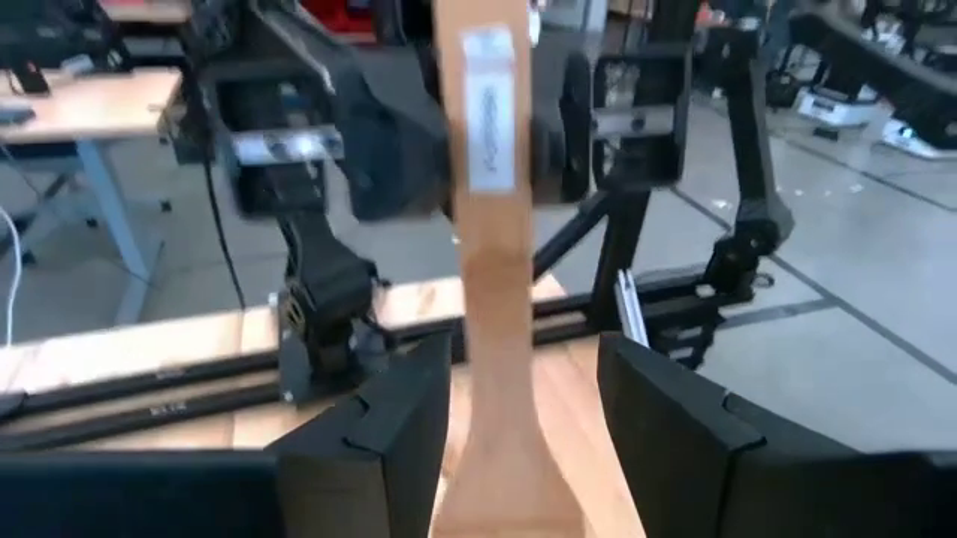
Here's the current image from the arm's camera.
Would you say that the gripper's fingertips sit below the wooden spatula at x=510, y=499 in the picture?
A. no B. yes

A.

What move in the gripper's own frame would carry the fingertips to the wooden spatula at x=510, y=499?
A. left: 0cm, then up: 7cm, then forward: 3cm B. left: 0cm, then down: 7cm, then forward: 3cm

B.

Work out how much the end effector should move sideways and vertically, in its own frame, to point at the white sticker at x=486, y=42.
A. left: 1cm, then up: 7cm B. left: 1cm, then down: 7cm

A.

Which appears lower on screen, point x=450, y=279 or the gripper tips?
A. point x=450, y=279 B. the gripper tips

B.

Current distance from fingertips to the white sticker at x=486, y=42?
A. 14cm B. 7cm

B.

